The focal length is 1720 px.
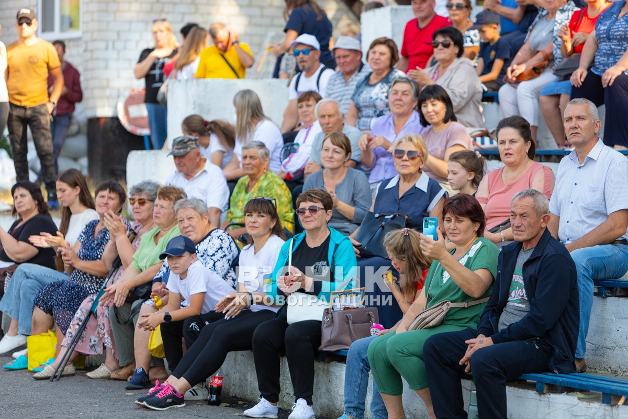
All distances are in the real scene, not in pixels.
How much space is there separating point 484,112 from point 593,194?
24.5 ft

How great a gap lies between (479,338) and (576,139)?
196cm

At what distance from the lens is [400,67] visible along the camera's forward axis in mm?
19516

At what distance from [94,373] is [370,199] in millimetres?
2653

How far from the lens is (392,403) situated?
378 inches

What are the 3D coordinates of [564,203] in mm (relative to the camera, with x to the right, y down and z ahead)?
(1549, -37, 10656)

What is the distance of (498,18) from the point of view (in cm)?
1836

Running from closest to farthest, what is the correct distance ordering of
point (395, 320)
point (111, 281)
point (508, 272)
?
point (508, 272)
point (395, 320)
point (111, 281)

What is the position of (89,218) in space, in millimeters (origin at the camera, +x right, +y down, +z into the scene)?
(-2081, 80, 15984)

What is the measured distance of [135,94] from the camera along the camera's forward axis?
26.7 metres

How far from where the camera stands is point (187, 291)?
1261cm

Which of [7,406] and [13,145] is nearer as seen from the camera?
[7,406]

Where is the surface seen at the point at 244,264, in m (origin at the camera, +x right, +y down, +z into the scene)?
(-0.51, 0.41, 12.68)

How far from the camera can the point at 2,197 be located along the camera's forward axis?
75.6 ft

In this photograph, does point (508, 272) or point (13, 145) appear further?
point (13, 145)

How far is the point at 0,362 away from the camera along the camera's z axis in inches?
611

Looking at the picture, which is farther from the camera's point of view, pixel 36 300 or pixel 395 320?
pixel 36 300

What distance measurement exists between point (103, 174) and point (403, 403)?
1546 centimetres

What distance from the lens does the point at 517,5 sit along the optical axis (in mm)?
19937

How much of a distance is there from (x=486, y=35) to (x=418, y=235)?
820cm

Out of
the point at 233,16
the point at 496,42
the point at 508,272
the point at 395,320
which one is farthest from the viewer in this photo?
the point at 233,16

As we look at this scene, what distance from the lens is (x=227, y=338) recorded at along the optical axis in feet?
38.1

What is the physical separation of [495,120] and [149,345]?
19.1 feet
